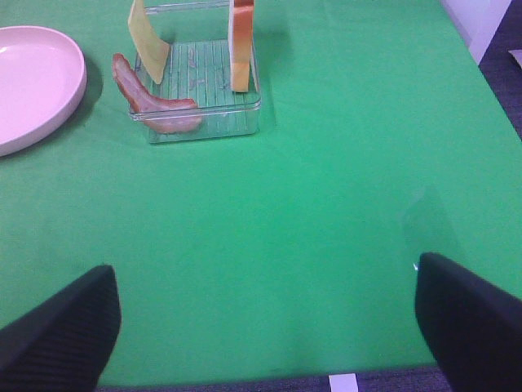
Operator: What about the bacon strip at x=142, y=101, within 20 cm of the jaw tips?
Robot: no
